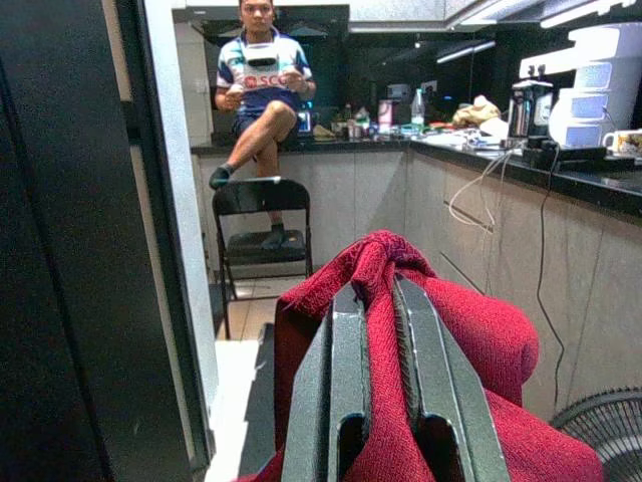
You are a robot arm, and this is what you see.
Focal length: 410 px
How distant is the red garment @ x=484, y=336 from the point at x=385, y=426, in mm? Reply in plain English.
Roughly 41 mm.

How far off is the point at x=400, y=465 from the point at x=266, y=44, in mm? Reply in plain English.
About 1917 mm, straight-line.

what depth is the point at x=219, y=456 at
(Unit: mm) Reply in plain English.
It's roughly 1146 mm from the lens.

What distance is the point at x=400, y=465 from the camera at, in mm? Reply in plain English.
It's roughly 64 mm from the lens.

